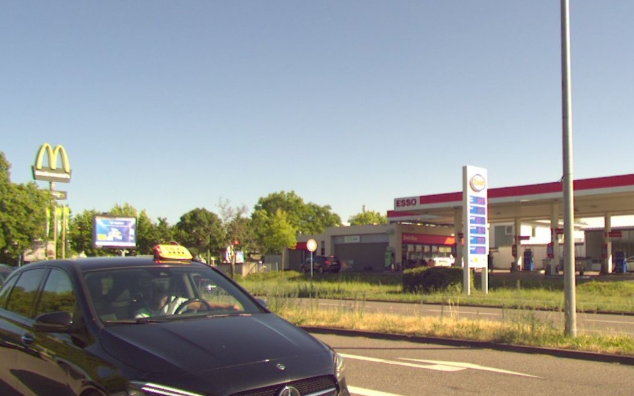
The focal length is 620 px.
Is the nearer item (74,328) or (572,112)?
(74,328)

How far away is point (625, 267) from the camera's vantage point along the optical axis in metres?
43.7

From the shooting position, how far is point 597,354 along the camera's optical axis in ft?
26.9

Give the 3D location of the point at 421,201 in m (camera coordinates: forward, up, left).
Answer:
(43.74, -0.20, -7.53)

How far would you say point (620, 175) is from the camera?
1288 inches

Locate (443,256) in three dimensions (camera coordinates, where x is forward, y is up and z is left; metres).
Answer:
(60.08, -5.58, -12.58)

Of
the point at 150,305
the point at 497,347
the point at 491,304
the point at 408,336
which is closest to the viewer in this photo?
the point at 150,305

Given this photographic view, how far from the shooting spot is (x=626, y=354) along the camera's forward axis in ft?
26.2

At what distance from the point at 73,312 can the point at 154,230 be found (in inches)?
2689

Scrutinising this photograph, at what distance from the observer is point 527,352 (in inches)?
353

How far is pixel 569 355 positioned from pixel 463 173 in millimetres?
22814

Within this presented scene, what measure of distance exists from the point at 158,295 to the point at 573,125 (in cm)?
690

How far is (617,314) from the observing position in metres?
19.9

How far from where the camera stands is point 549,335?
9.52 meters

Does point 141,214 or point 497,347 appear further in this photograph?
point 141,214

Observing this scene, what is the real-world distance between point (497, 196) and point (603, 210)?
35.2ft

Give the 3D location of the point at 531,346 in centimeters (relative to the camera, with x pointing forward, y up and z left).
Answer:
(899, -221, -329)

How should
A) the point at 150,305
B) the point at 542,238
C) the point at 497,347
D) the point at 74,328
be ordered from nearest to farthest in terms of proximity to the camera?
1. the point at 74,328
2. the point at 150,305
3. the point at 497,347
4. the point at 542,238

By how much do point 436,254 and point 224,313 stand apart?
181 feet

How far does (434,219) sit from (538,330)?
41768 millimetres

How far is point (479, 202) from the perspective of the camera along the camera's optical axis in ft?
102

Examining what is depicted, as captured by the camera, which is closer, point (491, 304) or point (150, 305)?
point (150, 305)

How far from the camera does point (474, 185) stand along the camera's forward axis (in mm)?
30761
